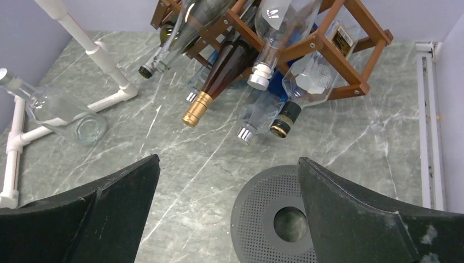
Which way should the end effector shift to line up with the wine rack located at <372, 61>, left or right?
a. right b. left
-> a. right
Along the tool's pointing axis, how far past the tip is the wine rack located at <372, 61>?
a. 81.7 cm b. 24.8 cm c. 45.1 cm d. 13.7 cm
-> b. 24.8 cm
How far from the tips of my gripper is the dark wine bottle located at <221, 74>?
a. 15.7 cm b. 11.1 cm c. 22.2 cm d. 31.5 cm
-> d. 31.5 cm
